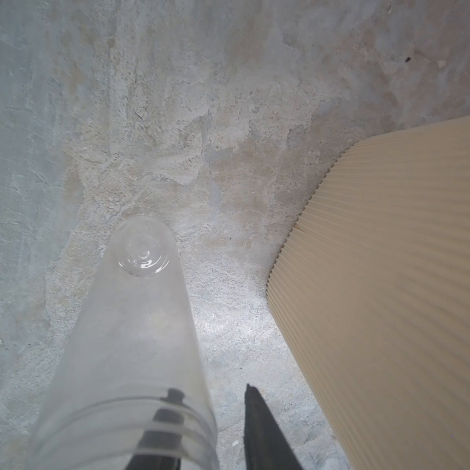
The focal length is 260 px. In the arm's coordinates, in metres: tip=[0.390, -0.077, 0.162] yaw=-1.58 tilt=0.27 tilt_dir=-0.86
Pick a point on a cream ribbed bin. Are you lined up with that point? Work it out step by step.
Cream ribbed bin: pixel (460, 284)
Where the gripper would land: (181, 258)
Error right in the image: about 0.098 m
Error up in the image: about 0.032 m, ignoring height (the point only appears below the landing spot because of the viewpoint)
Image right, in the arm's axes = (cos(yaw), sin(yaw)) = (cos(-1.58), sin(-1.58)) = (-0.009, -1.000)
Image up, in the arm's axes = (-sin(yaw), cos(yaw)) = (1.000, -0.009)
Move = error right * image right + error up * image up = 0.098 * (-0.009, -1.000) + 0.032 * (1.000, -0.009) = (0.031, -0.098) m
New position = tip + move = (0.390, -0.077) + (0.031, -0.098) = (0.421, -0.175) m
Length of the move = sqrt(0.031^2 + (-0.098)^2) = 0.103 m
Lined up (within 0.02 m)? 0.103 >= 0.02, so no
